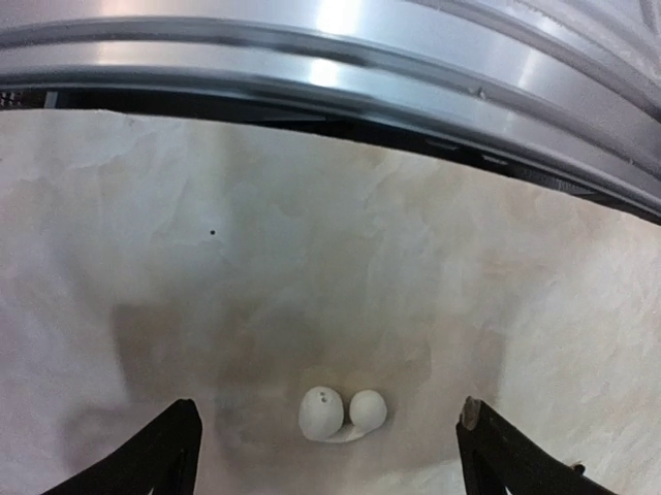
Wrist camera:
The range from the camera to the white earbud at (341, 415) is 4.1 in.
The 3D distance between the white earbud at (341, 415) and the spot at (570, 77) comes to 5.9 in.
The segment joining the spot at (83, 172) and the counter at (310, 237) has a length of 3.0 in.
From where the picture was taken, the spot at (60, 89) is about 3.4 in away.
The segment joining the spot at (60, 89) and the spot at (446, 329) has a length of 6.1 in.
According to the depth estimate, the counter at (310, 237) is 4.0 in from the camera.
